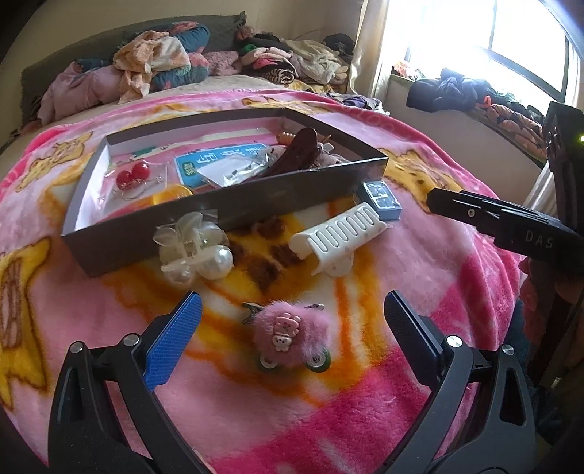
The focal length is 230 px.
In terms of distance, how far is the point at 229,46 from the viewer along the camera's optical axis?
54.29 inches

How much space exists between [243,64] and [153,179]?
5.725ft

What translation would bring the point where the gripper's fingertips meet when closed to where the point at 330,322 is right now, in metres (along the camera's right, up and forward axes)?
(0.024, -0.021, 0.000)

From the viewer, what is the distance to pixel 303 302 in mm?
138

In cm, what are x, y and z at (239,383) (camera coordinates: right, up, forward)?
(-2.7, -7.7, 9.4)

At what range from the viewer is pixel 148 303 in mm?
112

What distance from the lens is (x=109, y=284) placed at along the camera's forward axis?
111 millimetres

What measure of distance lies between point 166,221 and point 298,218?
105 mm

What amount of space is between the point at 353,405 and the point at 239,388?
6.2 centimetres

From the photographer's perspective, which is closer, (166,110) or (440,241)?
(440,241)

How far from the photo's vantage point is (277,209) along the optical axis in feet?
0.582

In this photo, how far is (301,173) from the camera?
0.535 feet

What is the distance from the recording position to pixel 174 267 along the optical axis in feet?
0.352

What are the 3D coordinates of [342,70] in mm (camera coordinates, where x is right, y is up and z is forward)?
(415, 1308, 1446)

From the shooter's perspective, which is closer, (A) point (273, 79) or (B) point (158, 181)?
(B) point (158, 181)

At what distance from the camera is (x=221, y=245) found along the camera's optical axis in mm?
128

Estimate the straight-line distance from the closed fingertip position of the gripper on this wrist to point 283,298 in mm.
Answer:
11

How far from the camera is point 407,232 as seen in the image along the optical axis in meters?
0.203

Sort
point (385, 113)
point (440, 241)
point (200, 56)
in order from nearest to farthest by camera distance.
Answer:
point (440, 241) < point (200, 56) < point (385, 113)

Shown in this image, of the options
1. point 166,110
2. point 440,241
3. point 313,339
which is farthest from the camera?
point 166,110

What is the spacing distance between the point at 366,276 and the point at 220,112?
0.309 metres

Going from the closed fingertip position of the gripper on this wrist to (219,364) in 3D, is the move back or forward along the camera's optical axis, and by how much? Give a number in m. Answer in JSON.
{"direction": "back", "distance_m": 0.031}

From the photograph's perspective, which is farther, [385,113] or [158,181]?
[385,113]

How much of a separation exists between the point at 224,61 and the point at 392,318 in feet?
5.712

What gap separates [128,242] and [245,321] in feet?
0.291

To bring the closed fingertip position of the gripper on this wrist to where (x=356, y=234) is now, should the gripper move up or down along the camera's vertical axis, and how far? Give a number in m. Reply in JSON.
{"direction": "up", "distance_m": 0.033}

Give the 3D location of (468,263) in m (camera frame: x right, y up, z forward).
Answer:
(0.174, -0.031, 0.170)
